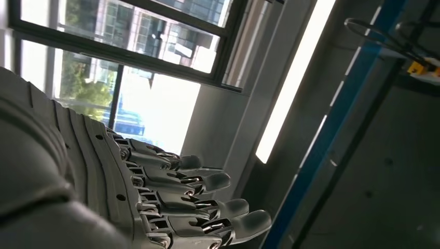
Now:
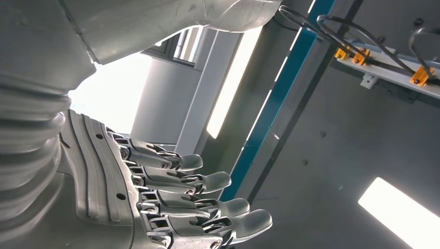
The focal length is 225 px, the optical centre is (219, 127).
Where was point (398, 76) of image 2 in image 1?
out of view
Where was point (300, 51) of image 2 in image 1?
[358, 72]
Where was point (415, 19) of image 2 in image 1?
out of view
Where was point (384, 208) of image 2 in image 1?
out of view
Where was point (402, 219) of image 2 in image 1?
out of view
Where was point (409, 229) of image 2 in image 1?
out of view
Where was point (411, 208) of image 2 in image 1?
out of view
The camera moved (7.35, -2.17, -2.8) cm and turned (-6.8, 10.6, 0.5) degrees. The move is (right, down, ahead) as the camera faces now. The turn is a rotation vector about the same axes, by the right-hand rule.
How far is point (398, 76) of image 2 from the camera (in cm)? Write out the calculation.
In image 1: out of view, so can't triangulate
Estimated depth ≈ 95.9 cm
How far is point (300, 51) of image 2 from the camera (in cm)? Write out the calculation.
In image 1: (358, 72)
Lens distortion: small
Corrected for the turn = (358, 72) rotated by (6.8, -10.6, -0.5) degrees = (309, 48)
Parallax in x = 309 − 300 = 9 px, too small to triangulate
Estimated depth ≈ 163.9 cm
